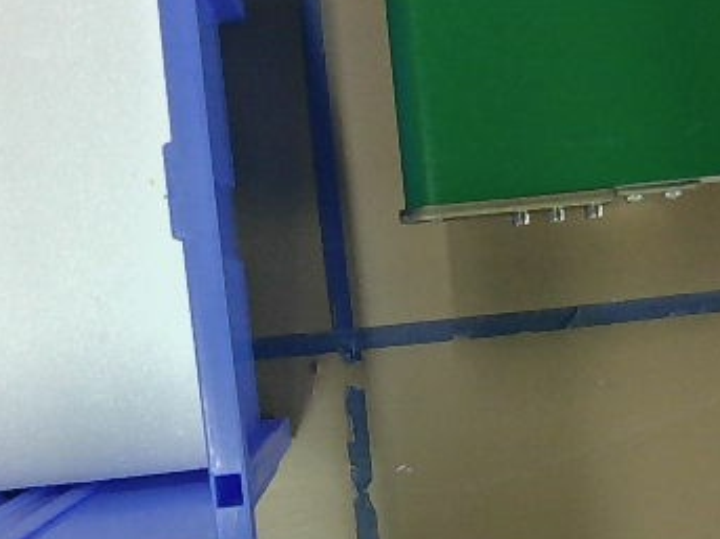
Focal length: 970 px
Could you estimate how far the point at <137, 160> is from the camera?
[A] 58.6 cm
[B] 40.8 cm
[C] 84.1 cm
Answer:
[B] 40.8 cm
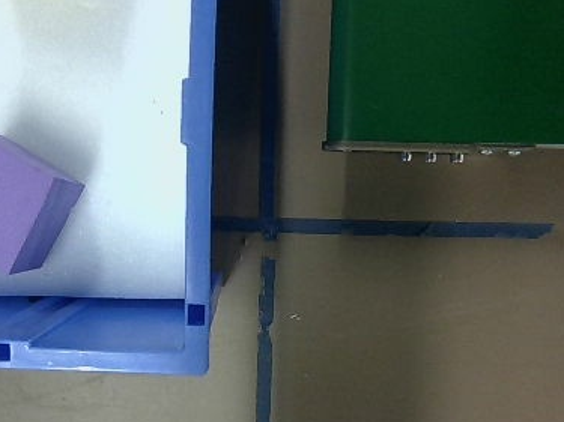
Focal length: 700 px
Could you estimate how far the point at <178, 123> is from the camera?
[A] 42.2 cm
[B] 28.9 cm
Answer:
[A] 42.2 cm
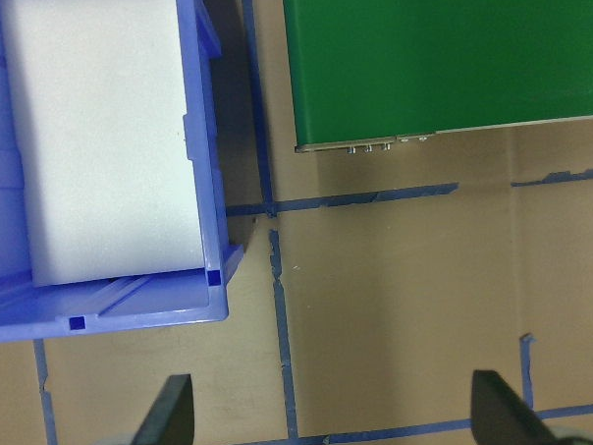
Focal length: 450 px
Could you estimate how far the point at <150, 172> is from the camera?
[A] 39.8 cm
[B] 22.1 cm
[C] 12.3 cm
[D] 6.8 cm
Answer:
[A] 39.8 cm
